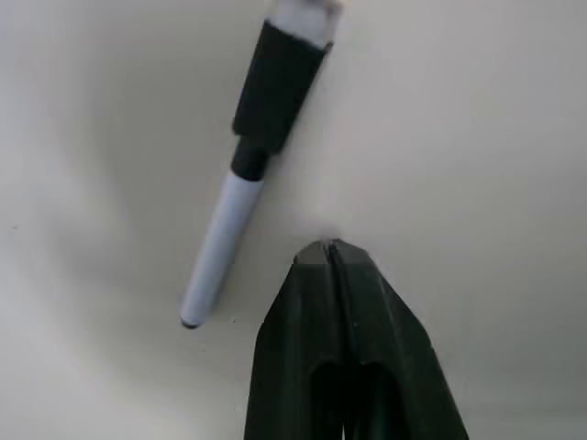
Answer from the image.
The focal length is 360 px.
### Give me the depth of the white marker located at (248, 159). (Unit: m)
About 0.081 meters from the camera.

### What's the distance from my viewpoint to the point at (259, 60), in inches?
Looks like 2.6 inches.

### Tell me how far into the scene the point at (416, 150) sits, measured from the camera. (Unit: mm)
The point at (416, 150) sits about 79 millimeters away.

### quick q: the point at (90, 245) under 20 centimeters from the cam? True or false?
True.

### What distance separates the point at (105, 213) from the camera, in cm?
10.7 centimeters.

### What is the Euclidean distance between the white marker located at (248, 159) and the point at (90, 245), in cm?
About 7.0 centimeters, straight-line.

